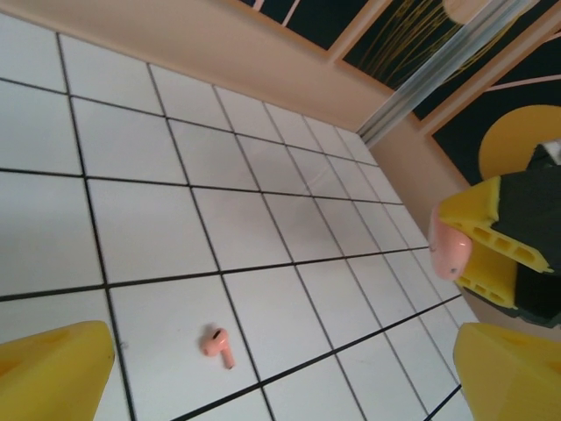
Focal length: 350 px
**How far is the case at (450, 246) from where the picture was taken? (Unit: millimeters)**
221

**camera to pixel (294, 153) distance pls
(Unit: millimeters)**
545

**Estimate the camera's range to pixel (384, 117). (Unit: millimeters)**
803

